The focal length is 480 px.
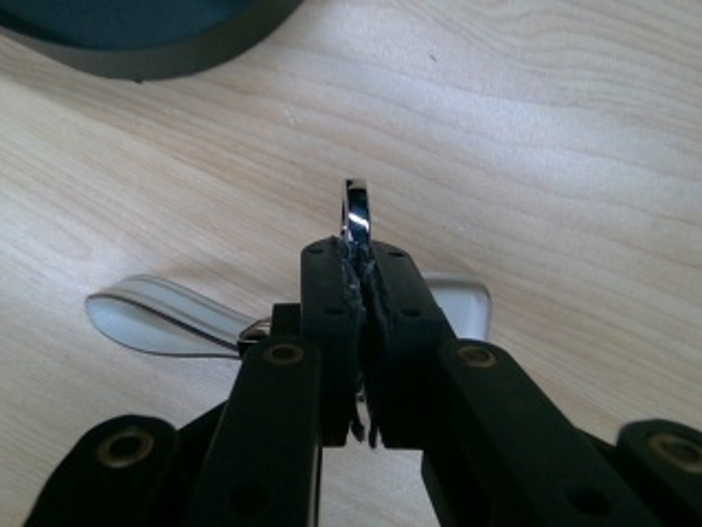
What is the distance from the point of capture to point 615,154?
0.186 metres

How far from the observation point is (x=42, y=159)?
171 mm

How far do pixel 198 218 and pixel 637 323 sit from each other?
172 millimetres

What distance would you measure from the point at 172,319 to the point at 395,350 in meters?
0.122

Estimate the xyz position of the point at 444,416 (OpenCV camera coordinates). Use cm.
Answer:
(1.4, 2.3, 7.3)

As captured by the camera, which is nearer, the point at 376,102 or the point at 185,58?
the point at 185,58

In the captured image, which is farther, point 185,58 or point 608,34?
point 608,34

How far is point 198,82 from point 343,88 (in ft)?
0.177

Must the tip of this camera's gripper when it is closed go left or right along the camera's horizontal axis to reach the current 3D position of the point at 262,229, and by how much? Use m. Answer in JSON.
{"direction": "left", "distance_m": 0.033}

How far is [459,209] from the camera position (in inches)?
7.22

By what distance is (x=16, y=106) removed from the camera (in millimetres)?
169

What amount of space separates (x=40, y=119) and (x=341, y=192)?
0.117 metres

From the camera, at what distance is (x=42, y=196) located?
172 millimetres

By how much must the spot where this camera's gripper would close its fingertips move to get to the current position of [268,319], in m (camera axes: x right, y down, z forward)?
(-0.030, 0.014, 0.058)

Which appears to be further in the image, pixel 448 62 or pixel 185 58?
pixel 448 62

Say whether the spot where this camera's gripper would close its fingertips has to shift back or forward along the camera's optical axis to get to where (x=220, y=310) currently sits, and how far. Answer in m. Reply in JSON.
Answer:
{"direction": "forward", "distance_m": 0.066}

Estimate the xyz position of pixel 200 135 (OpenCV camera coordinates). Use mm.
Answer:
(-56, -48, 174)

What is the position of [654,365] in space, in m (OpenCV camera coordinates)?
(0.117, 0.039, 0.193)

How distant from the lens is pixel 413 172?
0.181 m

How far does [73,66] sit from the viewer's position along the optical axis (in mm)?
165

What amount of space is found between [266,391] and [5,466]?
7.01 inches

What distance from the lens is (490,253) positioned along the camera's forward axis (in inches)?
7.29

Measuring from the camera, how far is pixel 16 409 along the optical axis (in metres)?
0.176

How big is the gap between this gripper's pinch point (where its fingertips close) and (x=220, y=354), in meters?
0.087

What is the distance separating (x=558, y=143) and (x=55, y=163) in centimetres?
18.9
